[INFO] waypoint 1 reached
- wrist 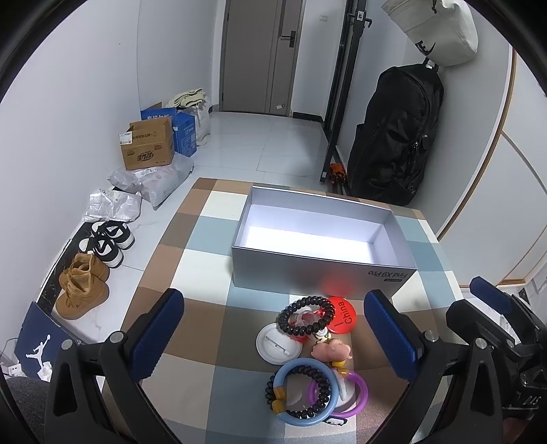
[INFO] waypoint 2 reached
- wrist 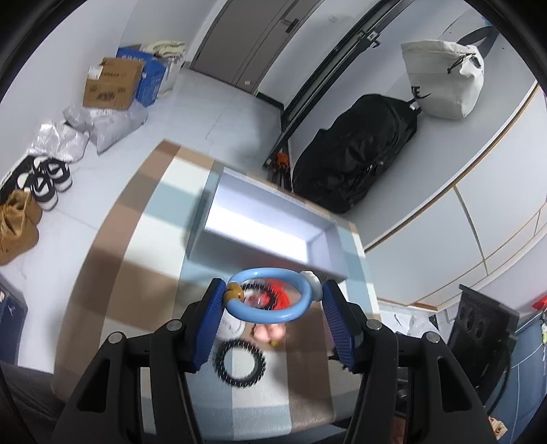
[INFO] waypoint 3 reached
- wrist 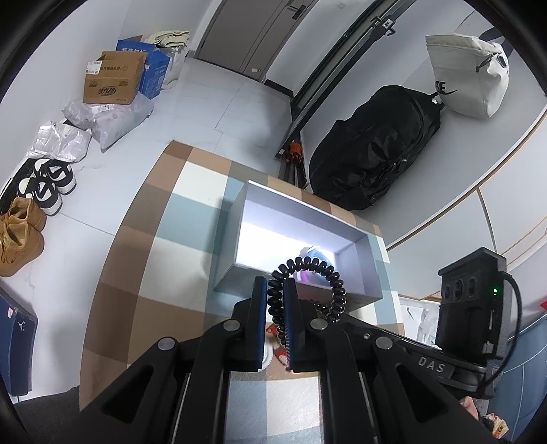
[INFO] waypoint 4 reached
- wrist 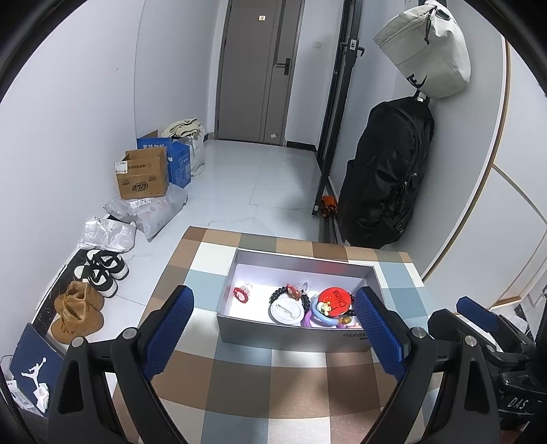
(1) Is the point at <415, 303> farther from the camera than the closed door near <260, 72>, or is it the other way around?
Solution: The closed door near <260, 72>
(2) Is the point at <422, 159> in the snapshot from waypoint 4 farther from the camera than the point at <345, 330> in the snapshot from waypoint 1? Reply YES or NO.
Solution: YES
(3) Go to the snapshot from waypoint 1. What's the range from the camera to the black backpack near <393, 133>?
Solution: ~40.5 centimetres
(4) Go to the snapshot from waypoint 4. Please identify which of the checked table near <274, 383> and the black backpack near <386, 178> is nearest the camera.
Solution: The checked table
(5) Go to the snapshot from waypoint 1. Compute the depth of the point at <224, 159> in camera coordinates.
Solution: ~129.5 centimetres
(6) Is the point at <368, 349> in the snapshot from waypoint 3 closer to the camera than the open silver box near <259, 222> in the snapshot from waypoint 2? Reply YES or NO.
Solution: YES
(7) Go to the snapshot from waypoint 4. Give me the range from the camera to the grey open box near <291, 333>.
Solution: ~18.7 centimetres
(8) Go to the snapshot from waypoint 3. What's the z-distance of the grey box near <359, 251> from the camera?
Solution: ~27.6 centimetres
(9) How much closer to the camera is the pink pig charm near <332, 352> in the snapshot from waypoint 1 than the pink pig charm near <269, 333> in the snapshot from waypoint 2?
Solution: 4.4 centimetres
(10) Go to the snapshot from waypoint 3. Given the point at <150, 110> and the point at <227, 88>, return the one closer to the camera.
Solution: The point at <150, 110>
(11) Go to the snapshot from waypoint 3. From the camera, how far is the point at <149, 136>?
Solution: ~79.0 centimetres
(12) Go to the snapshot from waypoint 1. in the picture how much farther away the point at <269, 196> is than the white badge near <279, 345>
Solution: ~7.7 centimetres
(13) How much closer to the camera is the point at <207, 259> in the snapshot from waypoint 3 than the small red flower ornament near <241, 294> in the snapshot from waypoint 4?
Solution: 5.8 centimetres
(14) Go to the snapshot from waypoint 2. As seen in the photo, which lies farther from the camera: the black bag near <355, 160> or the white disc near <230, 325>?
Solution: The black bag
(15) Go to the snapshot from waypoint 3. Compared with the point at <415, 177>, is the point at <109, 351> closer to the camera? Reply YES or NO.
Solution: YES
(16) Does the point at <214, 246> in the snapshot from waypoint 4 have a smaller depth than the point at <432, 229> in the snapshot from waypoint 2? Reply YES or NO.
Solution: YES
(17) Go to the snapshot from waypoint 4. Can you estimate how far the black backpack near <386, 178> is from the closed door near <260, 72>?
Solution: ~218.5 centimetres
